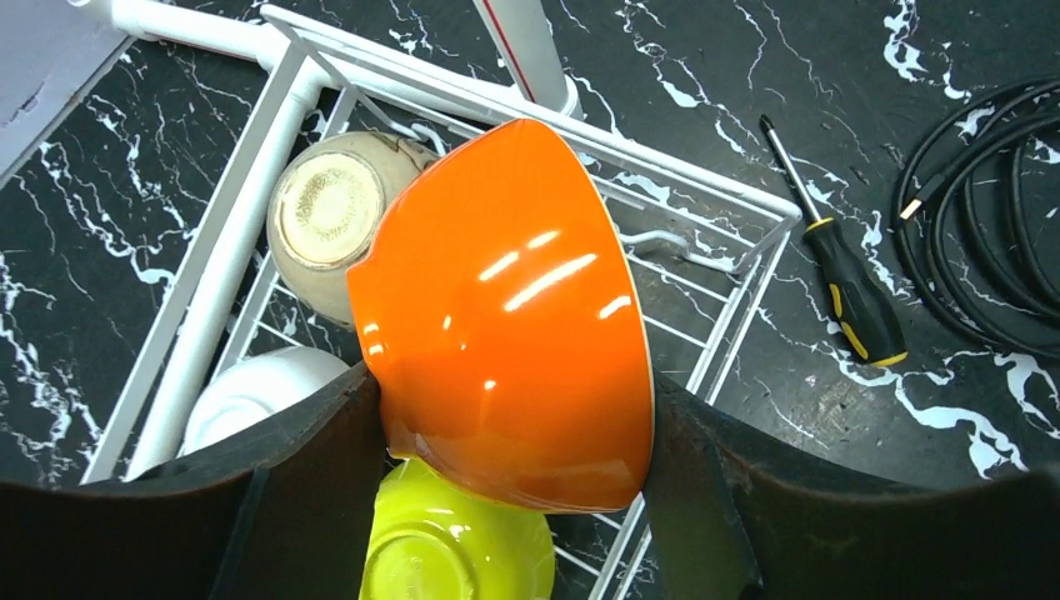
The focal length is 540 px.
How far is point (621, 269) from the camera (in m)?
0.110
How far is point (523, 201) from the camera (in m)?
0.116
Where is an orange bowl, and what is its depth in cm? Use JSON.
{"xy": [514, 311], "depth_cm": 11.0}
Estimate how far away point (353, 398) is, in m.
0.111
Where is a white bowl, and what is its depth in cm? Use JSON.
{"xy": [264, 388], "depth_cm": 28.3}
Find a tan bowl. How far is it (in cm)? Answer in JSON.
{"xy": [333, 211], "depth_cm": 26.3}
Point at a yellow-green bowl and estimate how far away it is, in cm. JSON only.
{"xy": [456, 551], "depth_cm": 24.5}
